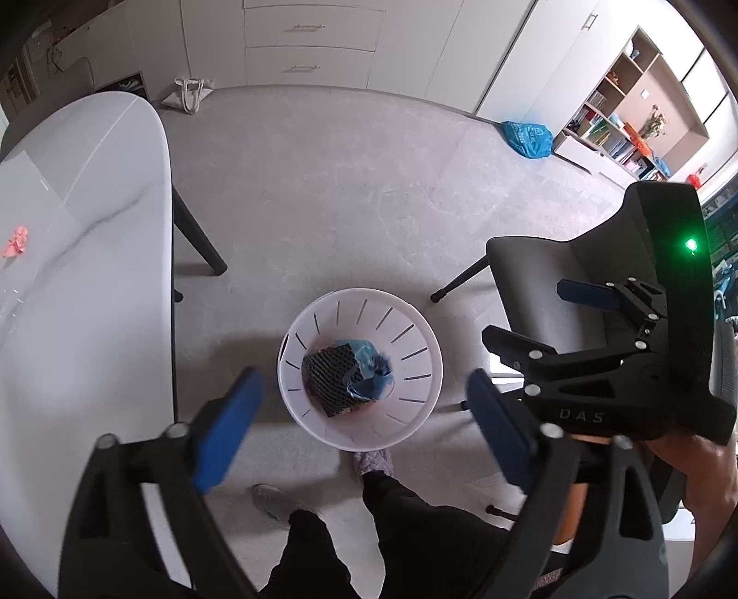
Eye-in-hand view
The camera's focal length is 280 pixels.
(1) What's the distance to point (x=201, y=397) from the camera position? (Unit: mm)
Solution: 800 millimetres
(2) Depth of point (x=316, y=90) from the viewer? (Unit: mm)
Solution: 1460 millimetres
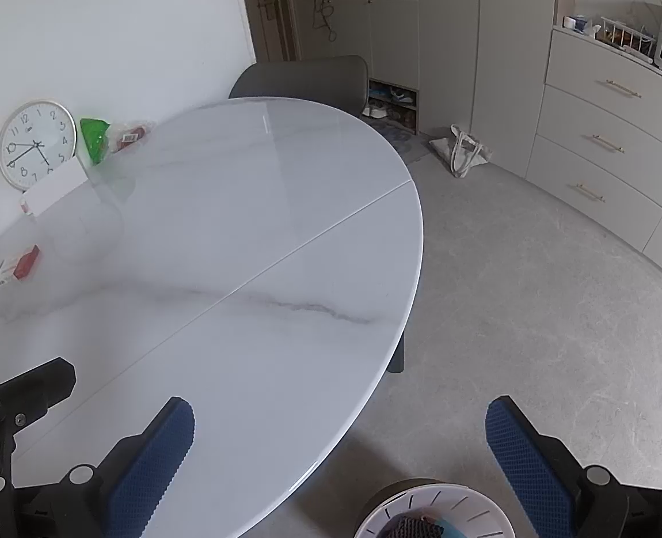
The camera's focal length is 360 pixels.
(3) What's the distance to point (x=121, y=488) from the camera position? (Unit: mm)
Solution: 62 millimetres
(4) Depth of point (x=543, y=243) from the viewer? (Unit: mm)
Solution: 1476 millimetres
